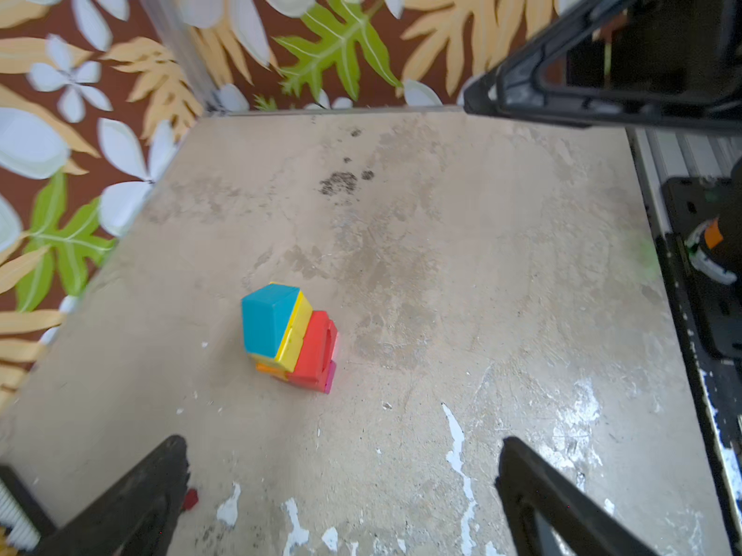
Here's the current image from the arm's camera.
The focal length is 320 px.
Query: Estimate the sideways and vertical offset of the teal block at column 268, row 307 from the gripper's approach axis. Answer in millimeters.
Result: Left by 54 millimeters, down by 39 millimeters.
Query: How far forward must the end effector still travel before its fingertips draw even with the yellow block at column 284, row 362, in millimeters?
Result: 145 millimeters.
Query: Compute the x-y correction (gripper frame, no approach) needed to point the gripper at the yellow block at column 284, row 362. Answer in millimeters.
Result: Left by 46 millimeters, down by 89 millimeters.
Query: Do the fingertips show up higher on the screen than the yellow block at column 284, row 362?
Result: No.
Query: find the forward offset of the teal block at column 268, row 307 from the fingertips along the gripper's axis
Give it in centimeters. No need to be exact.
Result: 14 centimeters.
